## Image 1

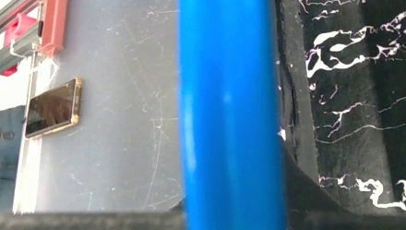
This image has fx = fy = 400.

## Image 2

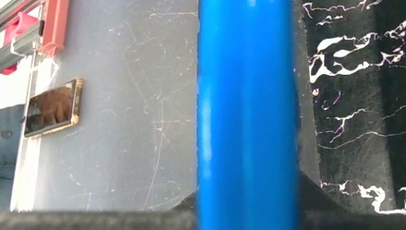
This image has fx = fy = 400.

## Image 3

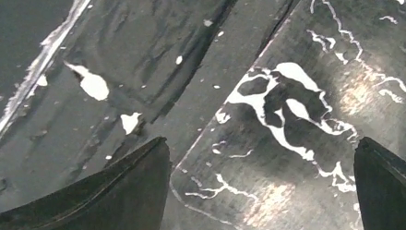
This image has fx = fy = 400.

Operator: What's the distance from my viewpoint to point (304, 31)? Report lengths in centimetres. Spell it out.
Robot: Twenty-one centimetres.
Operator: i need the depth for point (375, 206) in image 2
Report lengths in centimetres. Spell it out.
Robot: Thirty centimetres.
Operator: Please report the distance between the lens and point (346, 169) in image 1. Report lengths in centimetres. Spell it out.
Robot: Thirty-three centimetres.
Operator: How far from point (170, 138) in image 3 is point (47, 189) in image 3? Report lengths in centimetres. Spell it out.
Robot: Eight centimetres.
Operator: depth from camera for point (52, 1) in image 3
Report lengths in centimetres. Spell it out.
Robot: Twenty-four centimetres.
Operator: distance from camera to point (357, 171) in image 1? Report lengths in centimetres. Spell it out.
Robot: Thirty-two centimetres.
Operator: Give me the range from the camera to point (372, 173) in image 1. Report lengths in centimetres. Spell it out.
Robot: Thirty-one centimetres.
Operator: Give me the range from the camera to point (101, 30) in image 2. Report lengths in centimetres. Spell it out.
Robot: Sixty-seven centimetres.
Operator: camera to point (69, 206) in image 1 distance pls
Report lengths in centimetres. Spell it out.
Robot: Sixty-four centimetres.
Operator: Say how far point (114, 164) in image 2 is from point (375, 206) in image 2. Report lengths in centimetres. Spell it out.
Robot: Thirty-seven centimetres.
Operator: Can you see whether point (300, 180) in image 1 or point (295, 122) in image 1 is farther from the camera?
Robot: Point (295, 122) in image 1.
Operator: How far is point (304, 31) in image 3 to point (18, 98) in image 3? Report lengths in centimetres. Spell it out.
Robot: Seventeen centimetres.
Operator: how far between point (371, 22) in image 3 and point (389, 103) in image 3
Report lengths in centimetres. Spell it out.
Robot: Five centimetres.
